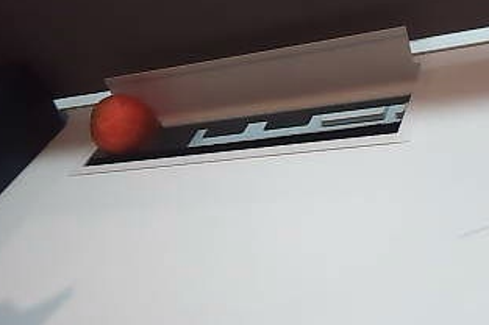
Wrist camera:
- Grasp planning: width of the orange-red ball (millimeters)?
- 72 mm
